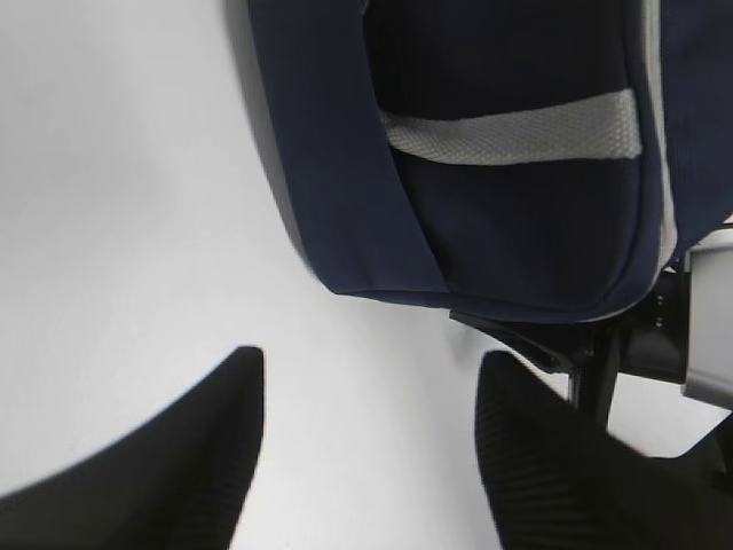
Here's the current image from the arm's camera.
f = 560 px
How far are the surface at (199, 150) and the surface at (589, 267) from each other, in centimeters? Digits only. 23.1
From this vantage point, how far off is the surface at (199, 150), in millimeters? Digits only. 330
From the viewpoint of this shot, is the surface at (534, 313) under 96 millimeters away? no
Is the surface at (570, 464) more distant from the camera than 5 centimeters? yes
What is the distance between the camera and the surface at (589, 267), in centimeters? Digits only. 19.1
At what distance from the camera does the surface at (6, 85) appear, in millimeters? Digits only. 289
